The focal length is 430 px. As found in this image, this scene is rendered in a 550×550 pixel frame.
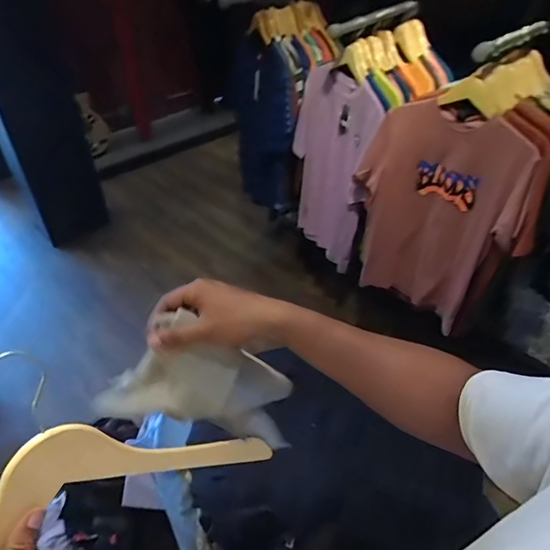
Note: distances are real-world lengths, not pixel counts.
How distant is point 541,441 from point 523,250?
100.2cm

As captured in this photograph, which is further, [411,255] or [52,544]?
[411,255]

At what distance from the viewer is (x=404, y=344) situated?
1.550 feet

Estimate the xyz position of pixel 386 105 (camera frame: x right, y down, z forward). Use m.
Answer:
(0.371, -0.564, 1.430)

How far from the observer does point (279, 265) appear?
2276mm

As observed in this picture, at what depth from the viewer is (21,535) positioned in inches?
12.91

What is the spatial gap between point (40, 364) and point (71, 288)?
1.439ft

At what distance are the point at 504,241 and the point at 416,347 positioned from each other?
85.9 centimetres

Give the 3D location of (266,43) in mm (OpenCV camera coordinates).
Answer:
(-33, -953, 1771)

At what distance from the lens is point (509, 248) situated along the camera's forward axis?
1186 mm

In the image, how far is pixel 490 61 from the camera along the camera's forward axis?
1080mm

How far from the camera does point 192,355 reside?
1.512ft

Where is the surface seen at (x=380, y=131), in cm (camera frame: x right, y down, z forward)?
(31.8, -43.4, 129.6)

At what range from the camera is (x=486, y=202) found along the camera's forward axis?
1261mm

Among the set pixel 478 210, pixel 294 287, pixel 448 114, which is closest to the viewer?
pixel 448 114

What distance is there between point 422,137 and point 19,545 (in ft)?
4.099

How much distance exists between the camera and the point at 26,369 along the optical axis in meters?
1.896

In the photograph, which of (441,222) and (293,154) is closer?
(441,222)

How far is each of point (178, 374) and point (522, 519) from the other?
33.6 centimetres

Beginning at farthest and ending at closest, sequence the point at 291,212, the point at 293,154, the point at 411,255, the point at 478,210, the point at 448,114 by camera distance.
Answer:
the point at 291,212, the point at 293,154, the point at 411,255, the point at 478,210, the point at 448,114

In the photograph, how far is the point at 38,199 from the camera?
2.348 metres

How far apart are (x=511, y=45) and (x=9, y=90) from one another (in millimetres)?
2114
